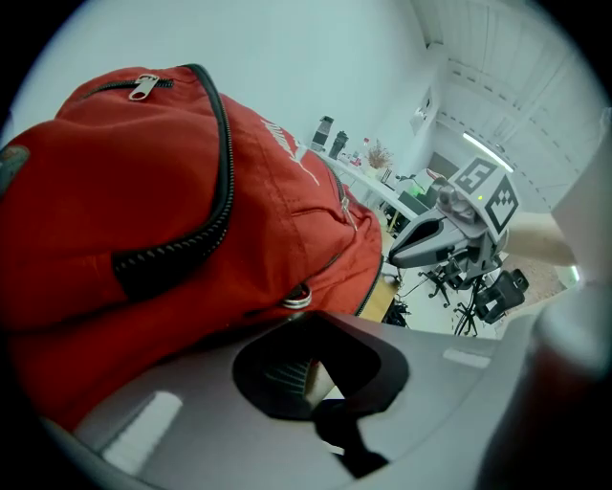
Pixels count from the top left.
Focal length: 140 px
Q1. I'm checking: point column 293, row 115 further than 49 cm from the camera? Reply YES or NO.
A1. YES

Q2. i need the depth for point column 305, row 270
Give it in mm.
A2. roughly 88 mm

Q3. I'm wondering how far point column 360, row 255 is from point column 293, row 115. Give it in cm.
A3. roughly 101 cm

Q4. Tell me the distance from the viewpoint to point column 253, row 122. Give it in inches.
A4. roughly 4 in

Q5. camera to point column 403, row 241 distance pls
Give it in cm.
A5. roughly 19 cm

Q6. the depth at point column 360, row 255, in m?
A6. roughly 0.18 m

